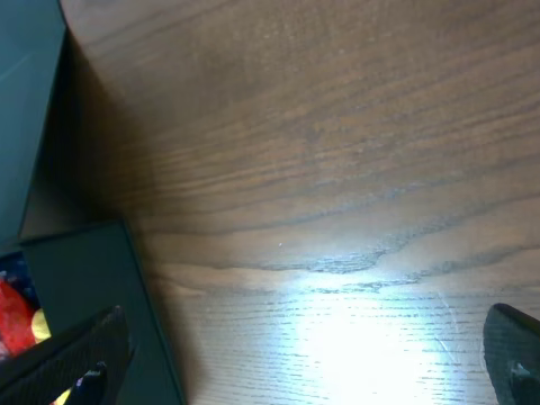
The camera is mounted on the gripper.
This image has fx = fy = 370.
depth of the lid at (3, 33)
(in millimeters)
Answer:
339 mm
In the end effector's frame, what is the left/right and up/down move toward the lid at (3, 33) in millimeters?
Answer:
left: 282 mm, up: 73 mm
